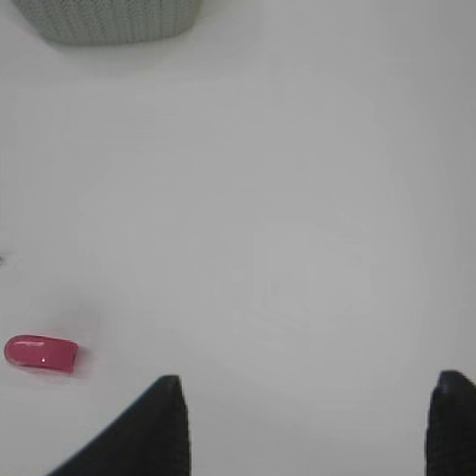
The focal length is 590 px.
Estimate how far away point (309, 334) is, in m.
0.418
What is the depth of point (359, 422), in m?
0.407
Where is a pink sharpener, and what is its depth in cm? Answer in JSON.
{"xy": [41, 353], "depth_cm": 35.3}
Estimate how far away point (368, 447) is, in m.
0.403
